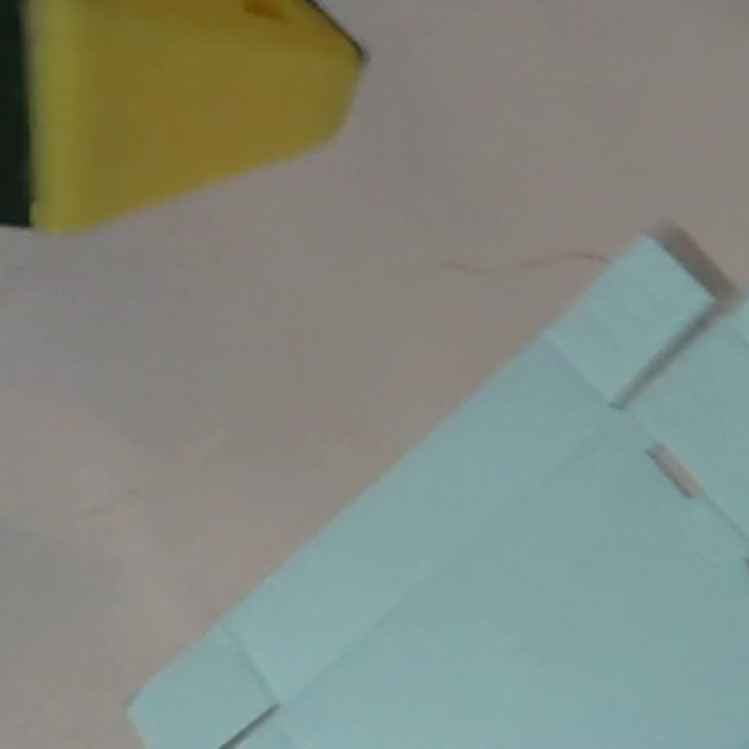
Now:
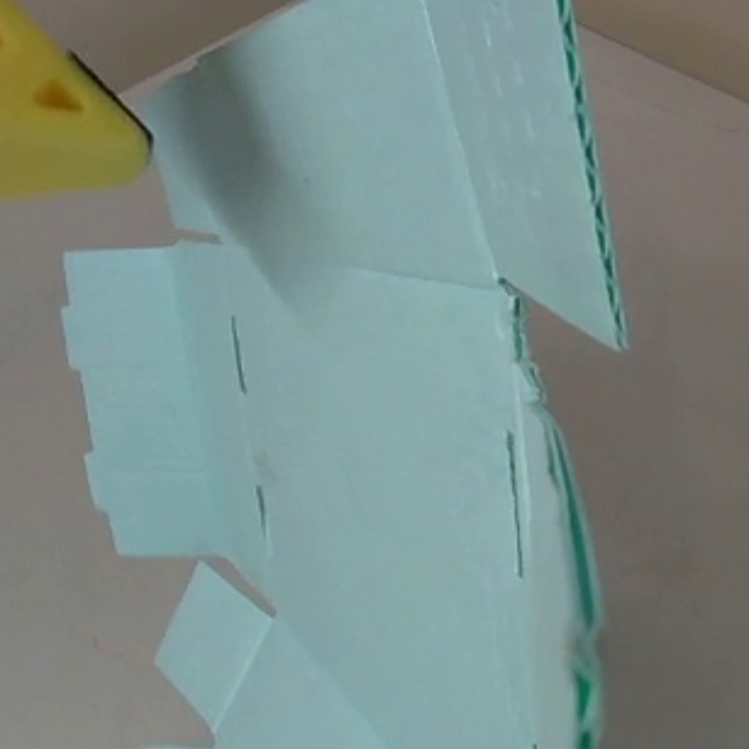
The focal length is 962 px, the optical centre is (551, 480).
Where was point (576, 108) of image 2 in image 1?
moved
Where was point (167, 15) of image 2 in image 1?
out of view
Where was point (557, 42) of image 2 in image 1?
moved
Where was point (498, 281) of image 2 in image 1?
moved
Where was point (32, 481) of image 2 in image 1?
[217, 249]
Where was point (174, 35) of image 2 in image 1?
out of view
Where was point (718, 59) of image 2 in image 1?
out of view
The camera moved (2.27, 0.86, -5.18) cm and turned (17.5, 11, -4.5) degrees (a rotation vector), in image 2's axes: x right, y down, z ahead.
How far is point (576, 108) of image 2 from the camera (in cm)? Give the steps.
Match in image 1: it moved, so can't triangulate
Estimated depth ≈ 8.5 cm
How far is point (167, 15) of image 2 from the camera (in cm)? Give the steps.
Match in image 1: out of view, so can't triangulate
Estimated depth ≈ 66.1 cm
